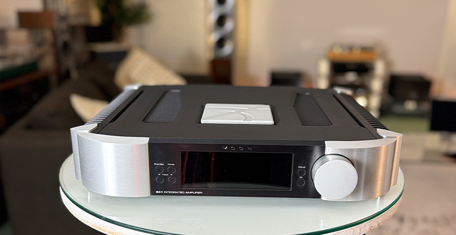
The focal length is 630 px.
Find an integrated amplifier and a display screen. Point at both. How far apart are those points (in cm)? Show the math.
Integrated amplifier: at (236, 144), depth: about 89.3 cm
Display screen: at (236, 170), depth: about 93.5 cm
Offset across the image: about 4.0 cm
Depth offset = 93.5 - 89.3 = 4.2 cm
Total distance = sqrt(offset across the image^2 + depth offset^2) = sqrt(4.0^2 + 4.2^2) = 5.8 cm
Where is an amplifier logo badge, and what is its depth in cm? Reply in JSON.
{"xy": [237, 114], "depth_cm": 99.0}
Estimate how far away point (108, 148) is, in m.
0.889
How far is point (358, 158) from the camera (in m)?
0.897
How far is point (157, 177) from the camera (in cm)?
92.0
